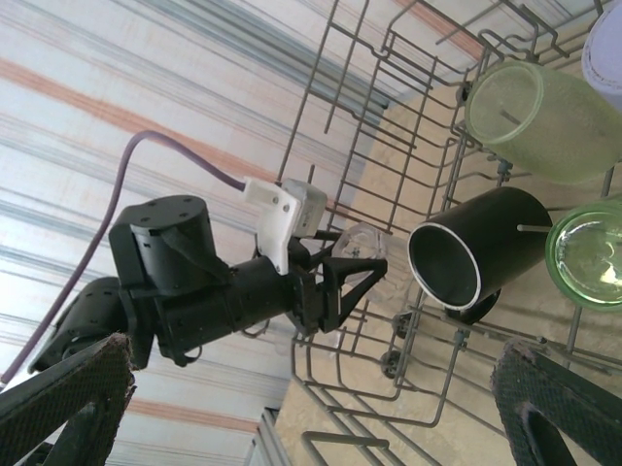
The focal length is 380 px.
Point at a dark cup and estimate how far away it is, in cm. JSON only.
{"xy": [469, 249], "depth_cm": 29.2}
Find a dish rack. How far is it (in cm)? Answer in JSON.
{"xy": [392, 340], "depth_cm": 51.0}
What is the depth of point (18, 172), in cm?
66.2
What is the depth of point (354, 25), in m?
0.65
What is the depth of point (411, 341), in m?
0.48
